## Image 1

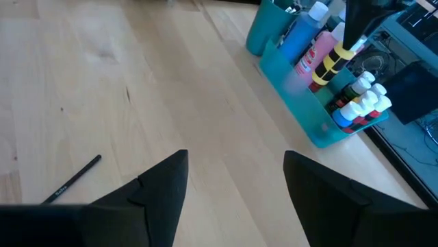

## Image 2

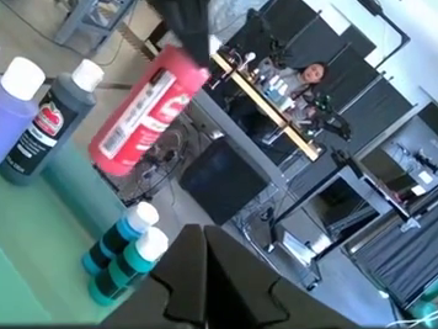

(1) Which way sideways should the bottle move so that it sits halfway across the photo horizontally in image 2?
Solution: Right.
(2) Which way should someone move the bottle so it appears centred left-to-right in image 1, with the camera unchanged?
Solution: Left.
